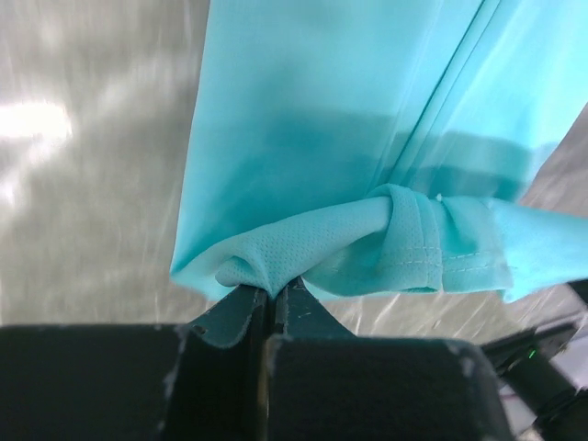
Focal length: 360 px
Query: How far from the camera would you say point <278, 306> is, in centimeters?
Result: 9.4 cm
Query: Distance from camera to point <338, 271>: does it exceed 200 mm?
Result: No
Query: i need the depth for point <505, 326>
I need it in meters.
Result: 0.412 m
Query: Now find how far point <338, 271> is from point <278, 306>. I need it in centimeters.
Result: 6.3 cm
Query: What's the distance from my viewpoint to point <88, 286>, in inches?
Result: 7.2 in
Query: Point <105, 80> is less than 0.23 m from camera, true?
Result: Yes
